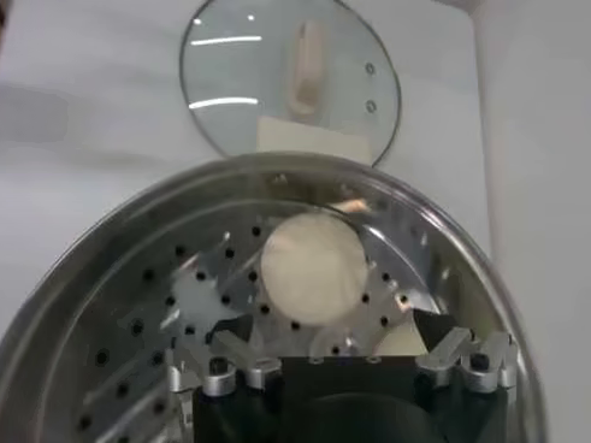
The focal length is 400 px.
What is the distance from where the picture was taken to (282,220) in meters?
0.284

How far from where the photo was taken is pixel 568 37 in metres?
0.464

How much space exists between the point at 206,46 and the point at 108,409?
15.90 inches

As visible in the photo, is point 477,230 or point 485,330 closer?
point 485,330

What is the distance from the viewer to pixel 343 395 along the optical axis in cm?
13.6

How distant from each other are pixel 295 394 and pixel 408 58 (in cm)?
53.0

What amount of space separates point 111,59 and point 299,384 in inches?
17.26

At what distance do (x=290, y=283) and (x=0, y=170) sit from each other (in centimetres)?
32.4

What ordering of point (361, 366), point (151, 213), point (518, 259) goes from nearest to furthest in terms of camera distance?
point (361, 366) → point (151, 213) → point (518, 259)

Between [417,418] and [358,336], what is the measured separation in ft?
0.527

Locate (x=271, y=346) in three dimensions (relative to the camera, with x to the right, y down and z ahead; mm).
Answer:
(-16, 86, 273)

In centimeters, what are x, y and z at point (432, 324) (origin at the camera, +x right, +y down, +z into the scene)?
(6.9, 5.2, 19.5)

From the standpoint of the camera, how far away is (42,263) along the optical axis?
38.5cm

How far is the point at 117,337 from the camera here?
0.251 m

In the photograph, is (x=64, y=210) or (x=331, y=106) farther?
(x=331, y=106)

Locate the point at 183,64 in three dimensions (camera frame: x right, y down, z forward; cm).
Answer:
(-12.9, -18.2, 47.0)

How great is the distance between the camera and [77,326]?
0.239 m

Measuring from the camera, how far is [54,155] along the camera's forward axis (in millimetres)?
411

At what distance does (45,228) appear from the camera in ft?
1.287

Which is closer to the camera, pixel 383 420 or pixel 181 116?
pixel 383 420

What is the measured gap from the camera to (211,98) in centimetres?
46.6

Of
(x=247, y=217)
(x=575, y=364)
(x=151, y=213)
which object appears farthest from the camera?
(x=575, y=364)

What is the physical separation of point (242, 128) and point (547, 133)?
37.3 cm
